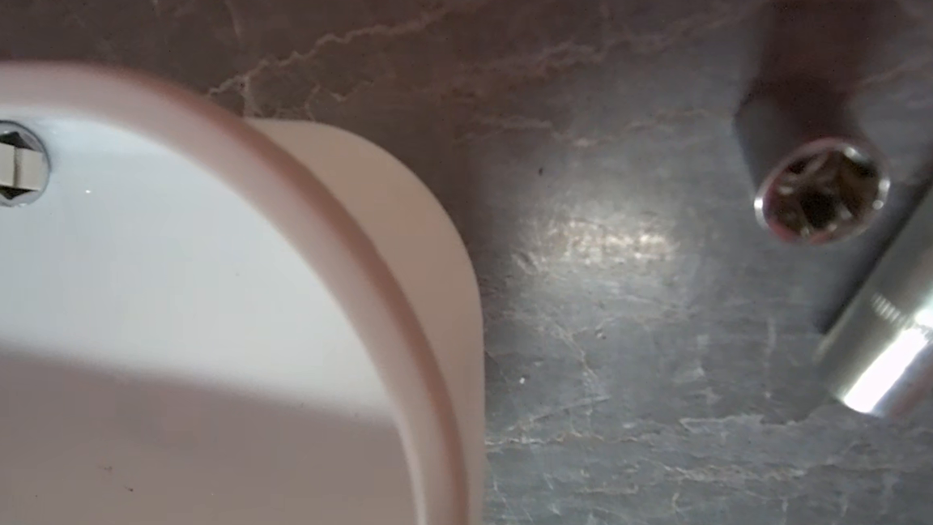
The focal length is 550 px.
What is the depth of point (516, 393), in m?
0.164
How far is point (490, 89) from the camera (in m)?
0.111
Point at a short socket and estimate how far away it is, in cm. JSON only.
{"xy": [816, 170], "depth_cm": 8.4}
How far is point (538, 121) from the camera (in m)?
0.113
